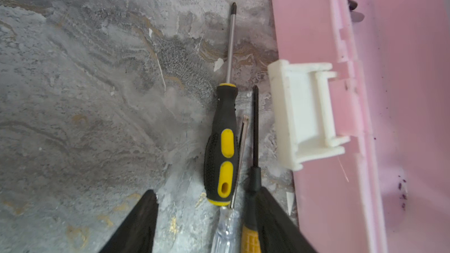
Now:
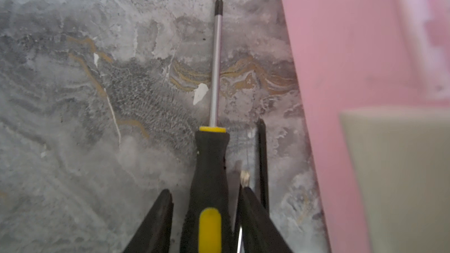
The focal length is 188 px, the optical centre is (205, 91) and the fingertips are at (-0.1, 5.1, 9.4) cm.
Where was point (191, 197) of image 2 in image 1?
[213, 127]
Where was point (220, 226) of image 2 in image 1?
[233, 139]
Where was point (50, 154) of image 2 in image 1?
[117, 93]
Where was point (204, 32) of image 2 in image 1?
[223, 24]
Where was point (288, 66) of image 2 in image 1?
[274, 54]
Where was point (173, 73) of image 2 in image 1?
[201, 49]
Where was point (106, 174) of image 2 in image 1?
[155, 110]
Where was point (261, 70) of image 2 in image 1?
[257, 54]
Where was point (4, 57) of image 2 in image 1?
[85, 22]
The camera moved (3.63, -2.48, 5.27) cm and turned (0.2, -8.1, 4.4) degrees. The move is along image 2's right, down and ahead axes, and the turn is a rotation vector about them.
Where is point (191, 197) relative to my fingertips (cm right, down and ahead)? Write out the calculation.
In image 1: (213, 127)
Lens distortion: small
Corrected for the turn = (213, 127) rotated by (-0.2, 8.1, -4.4) degrees = (243, 127)
Shift in y = 127 - 197 = -70 px
Pixels from centre = 127 - 91 = 36 px
Depth = (focal length * move down - pixels from centre * move ahead) / shift = (188 * (-2.48) - 36 * 5.27) / (-70) = (-466.24 - 189.72) / (-70) = -655.96 / (-70) = 9.4 cm
Right of the camera ~ -0.7 cm
Down from the camera ~ 4.9 cm
Offset = (right, down, depth) - fingertips = (-0.7, 4.9, 9.4) - (-0.1, 5.1, 9.4) = (-0.6, -0.2, 0.0) cm
Is that point where the fingertips would close? yes
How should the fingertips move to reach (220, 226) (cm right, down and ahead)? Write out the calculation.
In image 1: (233, 139)
Lens distortion: small
Corrected for the turn = (233, 139) rotated by (-0.2, 8.1, -4.4) degrees = (265, 138)
Shift in y = 138 - 226 = -88 px
Pixels from centre = 138 - 91 = 47 px
Depth = (focal length * move down - pixels from centre * move ahead) / shift = (188 * (-2.48) - 47 * 5.27) / (-88) = (-466.24 - 247.69) / (-88) = -713.93 / (-88) = 8.1 cm
Right of the camera ~ 0.6 cm
Down from the camera ~ 5.4 cm
Offset = (right, down, depth) - fingertips = (0.6, 5.4, 8.1) - (-0.1, 5.1, 9.4) = (0.7, 0.3, -1.3) cm
Is that point where the fingertips would close? yes
